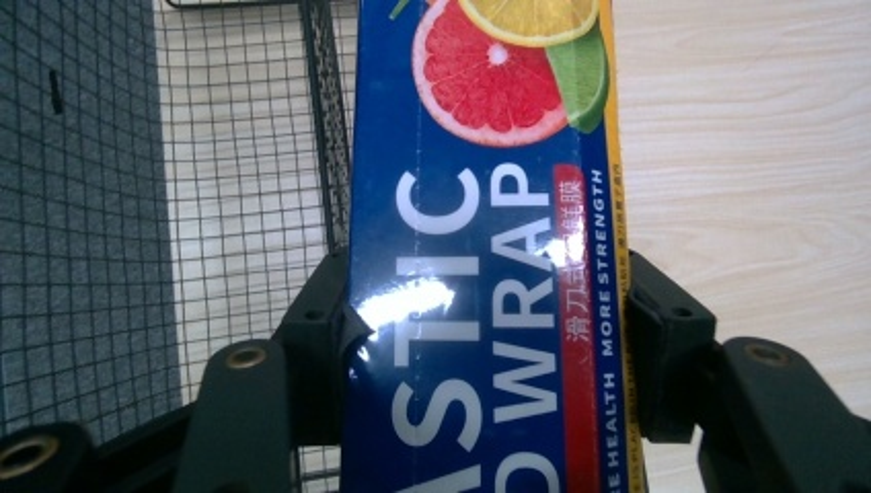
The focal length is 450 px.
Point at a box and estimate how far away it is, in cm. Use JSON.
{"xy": [487, 407], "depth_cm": 7.5}
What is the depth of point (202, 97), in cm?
33.2
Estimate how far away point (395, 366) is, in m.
0.08
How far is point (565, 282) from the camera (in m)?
0.08
